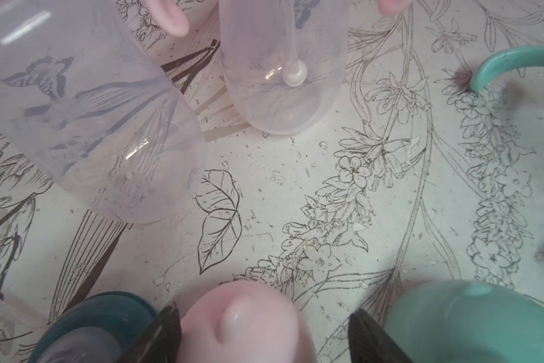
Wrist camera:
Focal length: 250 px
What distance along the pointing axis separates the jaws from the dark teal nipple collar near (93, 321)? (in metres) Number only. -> 0.016
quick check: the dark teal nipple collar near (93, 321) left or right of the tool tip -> left
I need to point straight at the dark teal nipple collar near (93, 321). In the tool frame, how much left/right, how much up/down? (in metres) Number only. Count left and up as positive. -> 0.083, -0.022
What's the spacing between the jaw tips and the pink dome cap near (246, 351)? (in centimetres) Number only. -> 1.3
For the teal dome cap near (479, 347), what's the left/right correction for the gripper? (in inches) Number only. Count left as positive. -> -2.9
